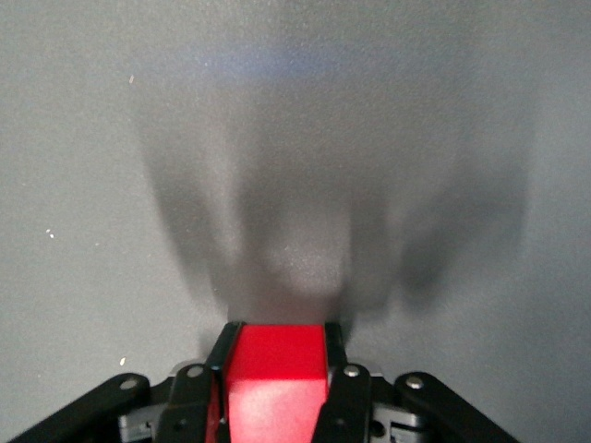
Question: How far from point (53, 210) is the red cube at pixel (276, 370)?
A. 0.20 meters
B. 0.11 meters
Answer: B

Question: Which is at less depth: the red cube at pixel (276, 370) or point (378, 343)?
A. the red cube at pixel (276, 370)
B. point (378, 343)
Answer: A

Question: Please determine how far apart point (250, 178) and point (312, 277) are.
A. 0.09 meters
B. 0.05 meters
Answer: B

Question: Please report the distance between the lens and point (312, 277).
A. 0.14 meters
B. 0.40 meters
C. 0.24 meters
Answer: A

Question: How far is it from point (337, 417) over to point (387, 262)?
A. 0.03 meters
B. 0.14 meters
C. 0.01 meters
D. 0.07 meters
Answer: D

Question: please estimate depth for point (53, 210)
A. 0.26 meters
B. 0.14 meters
Answer: B

Question: Which is closer to the camera if you compare point (337, 417) and point (250, 178)?
A. point (250, 178)
B. point (337, 417)
Answer: B

Question: Quick one: depth of point (481, 229)?
A. 0.06 meters
B. 0.13 meters
Answer: B

